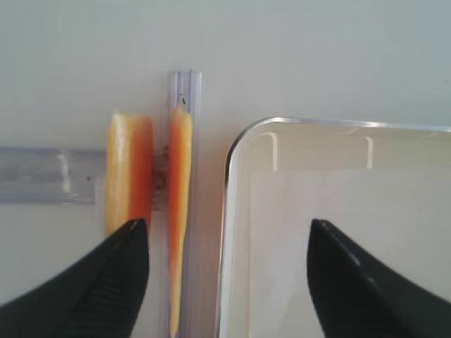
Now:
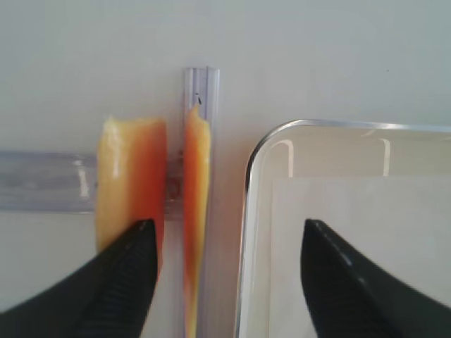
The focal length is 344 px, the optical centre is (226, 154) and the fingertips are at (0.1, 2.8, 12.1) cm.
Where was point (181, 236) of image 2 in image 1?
[166, 225]
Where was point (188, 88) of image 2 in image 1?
[173, 89]
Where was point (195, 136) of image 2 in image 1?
[180, 132]
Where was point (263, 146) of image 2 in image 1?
[241, 140]
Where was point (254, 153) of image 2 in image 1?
[232, 147]
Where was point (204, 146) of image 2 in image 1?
[188, 140]
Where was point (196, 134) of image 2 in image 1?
[182, 130]
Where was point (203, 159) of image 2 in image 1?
[187, 152]
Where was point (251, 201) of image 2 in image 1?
[230, 191]
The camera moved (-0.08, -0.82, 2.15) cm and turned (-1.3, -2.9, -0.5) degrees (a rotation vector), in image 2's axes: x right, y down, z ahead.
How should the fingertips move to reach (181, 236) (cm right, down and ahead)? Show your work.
In image 1: (166, 225)
Lens distortion: small
With the camera's turn undone = (166, 225) rotated by (1.3, 2.9, 0.5) degrees = (183, 216)
Shift in y = 216 - 236 = -20 px
Pixels from centre = 216 - 154 = 62 px
Depth = (focal length * move down - pixels from centre * move ahead) / shift = (344 * (-0.82) - 62 * 2.15) / (-20) = (-282.08 - 133.3) / (-20) = -415.38 / (-20) = 20.8 cm
Right of the camera = (x - centre x) * depth / focal length = (181 - 226) * 20.8 / 344 = -2.7 cm
Down from the camera = (y - centre y) * depth / focal length = (236 - 154) * 20.8 / 344 = 5.0 cm
Offset = (right, down, depth) - fingertips = (-2.7, 5.0, 20.8) - (0.1, 2.8, 12.1) = (-2.8, 2.2, 8.7) cm
Between the fingers? no
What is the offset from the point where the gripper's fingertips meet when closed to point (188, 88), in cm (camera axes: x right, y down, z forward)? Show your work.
In image 1: (173, 89)
Lens distortion: small
With the camera's turn undone = (173, 89) rotated by (1.3, 2.9, 0.5) degrees = (191, 81)
Shift in y = 81 - 88 = -7 px, too small to triangulate
Estimated depth: about 19.1 cm
Right of the camera = (x - centre x) * depth / focal length = (188 - 226) * 19.1 / 344 = -2.1 cm
Down from the camera = (y - centre y) * depth / focal length = (88 - 154) * 19.1 / 344 = -3.7 cm
Offset = (right, down, depth) - fingertips = (-2.1, -3.7, 19.1) - (0.1, 2.8, 12.1) = (-2.2, -6.5, 7.0) cm
Between the fingers? no
